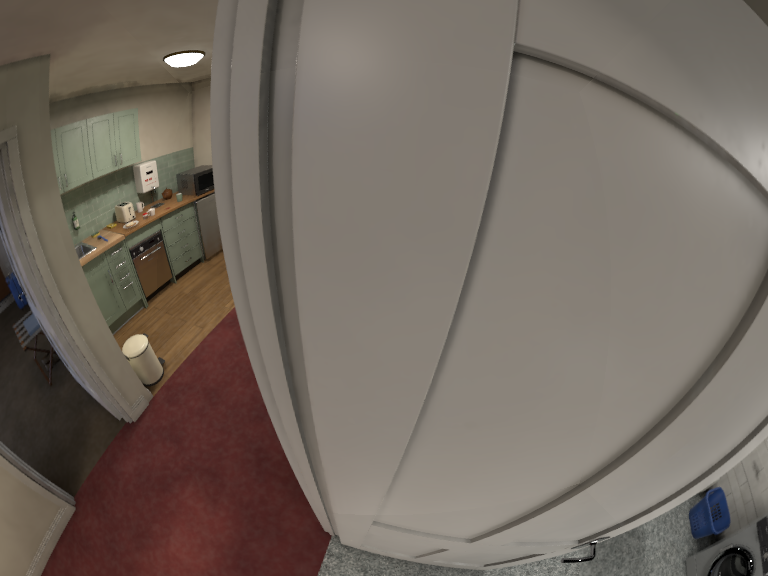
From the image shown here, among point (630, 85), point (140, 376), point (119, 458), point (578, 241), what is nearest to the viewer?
point (630, 85)

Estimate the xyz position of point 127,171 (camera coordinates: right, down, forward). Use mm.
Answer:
(-2926, -1329, 2183)

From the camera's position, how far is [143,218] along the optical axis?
224.7 cm

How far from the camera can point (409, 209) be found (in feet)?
0.466

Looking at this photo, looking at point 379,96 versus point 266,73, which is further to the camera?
point 266,73

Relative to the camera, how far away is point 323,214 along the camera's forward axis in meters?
0.156

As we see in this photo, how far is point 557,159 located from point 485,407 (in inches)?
7.89

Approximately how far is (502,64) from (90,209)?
3.658 m

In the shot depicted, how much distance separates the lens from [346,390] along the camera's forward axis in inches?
9.36

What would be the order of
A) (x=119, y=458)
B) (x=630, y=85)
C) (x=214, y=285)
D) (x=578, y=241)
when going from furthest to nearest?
1. (x=214, y=285)
2. (x=119, y=458)
3. (x=578, y=241)
4. (x=630, y=85)

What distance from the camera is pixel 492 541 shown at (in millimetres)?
486

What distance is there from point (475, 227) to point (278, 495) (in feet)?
6.118

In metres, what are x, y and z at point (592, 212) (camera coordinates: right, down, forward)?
(0.114, -0.041, 0.126)

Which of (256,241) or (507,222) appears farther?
(256,241)

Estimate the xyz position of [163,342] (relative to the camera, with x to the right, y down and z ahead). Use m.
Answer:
(-2.071, 0.512, 2.133)

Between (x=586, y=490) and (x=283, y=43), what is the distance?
582 millimetres

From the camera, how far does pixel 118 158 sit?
1809 millimetres

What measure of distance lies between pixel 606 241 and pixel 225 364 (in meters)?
2.523

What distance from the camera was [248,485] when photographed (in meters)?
1.340

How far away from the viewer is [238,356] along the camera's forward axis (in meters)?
2.189

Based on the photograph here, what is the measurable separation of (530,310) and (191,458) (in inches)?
83.95

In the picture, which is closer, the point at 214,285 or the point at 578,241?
the point at 578,241

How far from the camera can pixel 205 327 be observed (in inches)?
94.33
